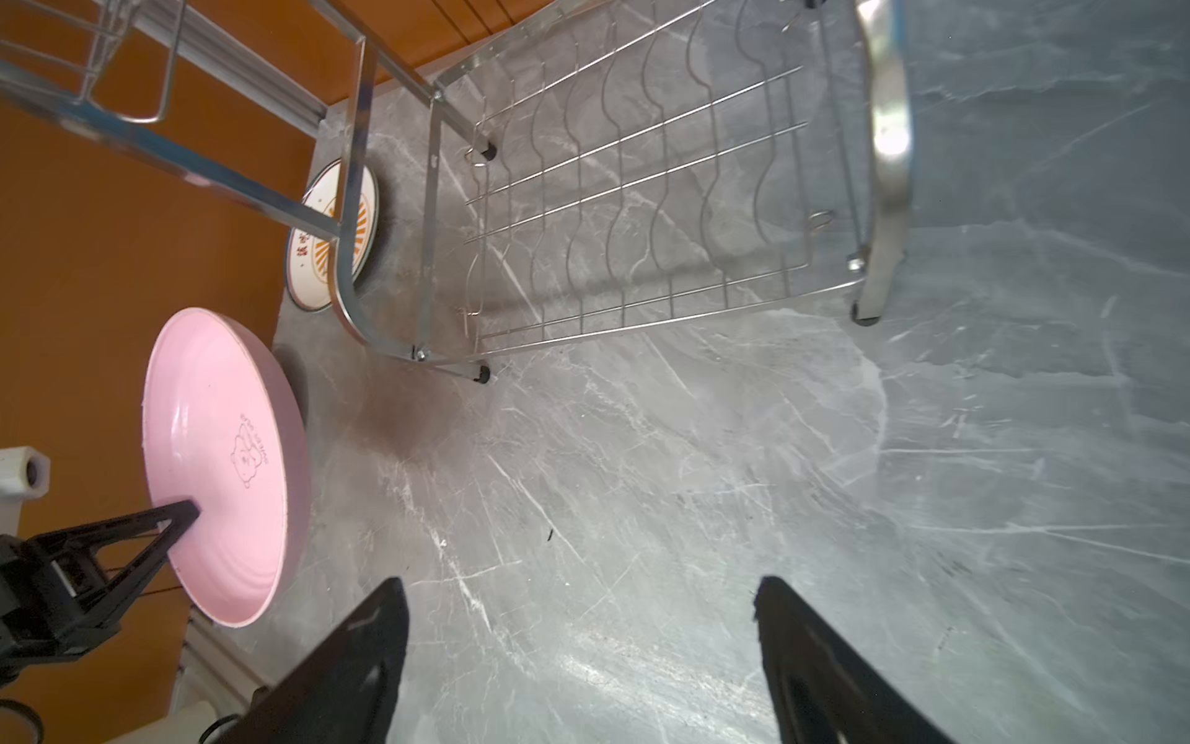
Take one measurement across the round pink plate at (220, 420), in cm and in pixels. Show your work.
Real size: about 19.2 cm
Opposite edges: (205, 310), (249, 623)
Size in pixels = sqrt((249 - 205)^2 + (623 - 310)^2) = 316 px
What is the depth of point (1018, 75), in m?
0.24
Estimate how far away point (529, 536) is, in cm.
35.0
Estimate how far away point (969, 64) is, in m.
0.26
